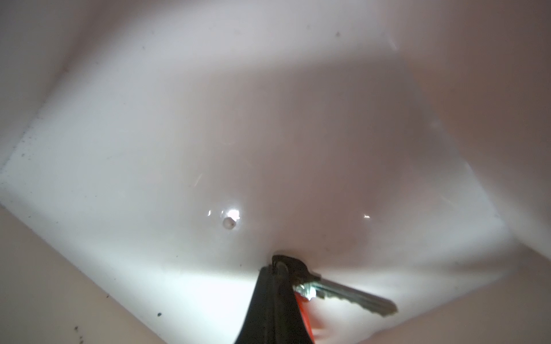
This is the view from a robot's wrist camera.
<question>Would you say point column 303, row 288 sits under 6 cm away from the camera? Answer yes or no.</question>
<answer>no</answer>
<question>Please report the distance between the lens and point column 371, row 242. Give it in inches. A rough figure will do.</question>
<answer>3 in</answer>
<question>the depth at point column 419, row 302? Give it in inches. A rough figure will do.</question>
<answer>4 in</answer>
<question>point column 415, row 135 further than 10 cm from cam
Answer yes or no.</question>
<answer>no</answer>
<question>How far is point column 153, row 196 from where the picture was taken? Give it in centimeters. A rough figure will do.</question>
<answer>9 cm</answer>
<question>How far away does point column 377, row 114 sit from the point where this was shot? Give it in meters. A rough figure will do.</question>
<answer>0.07 m</answer>
